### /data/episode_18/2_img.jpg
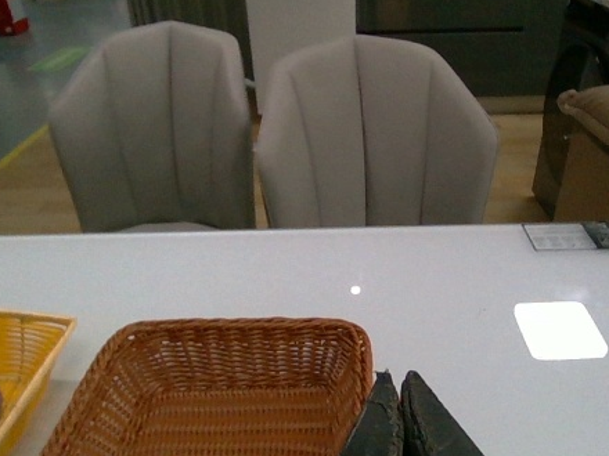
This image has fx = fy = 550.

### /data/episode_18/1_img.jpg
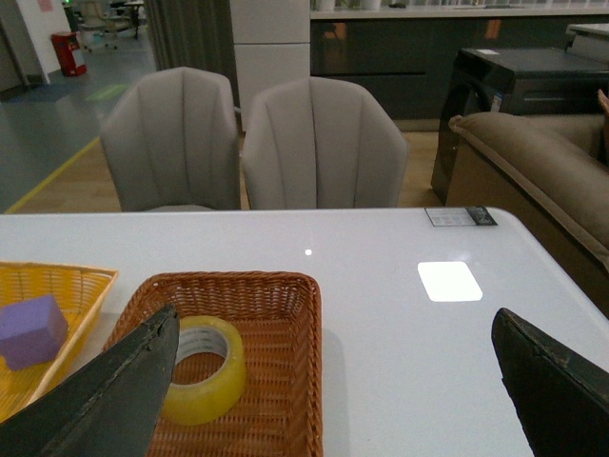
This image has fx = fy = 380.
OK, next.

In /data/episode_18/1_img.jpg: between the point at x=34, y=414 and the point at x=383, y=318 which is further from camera The point at x=383, y=318
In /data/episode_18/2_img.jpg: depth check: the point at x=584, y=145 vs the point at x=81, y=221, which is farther The point at x=584, y=145
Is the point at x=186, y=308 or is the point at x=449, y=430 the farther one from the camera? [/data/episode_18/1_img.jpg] The point at x=186, y=308
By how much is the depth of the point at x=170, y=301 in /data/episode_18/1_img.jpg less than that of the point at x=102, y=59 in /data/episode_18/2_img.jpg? 65.5 cm
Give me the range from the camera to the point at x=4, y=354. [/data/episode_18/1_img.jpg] 44.2 cm
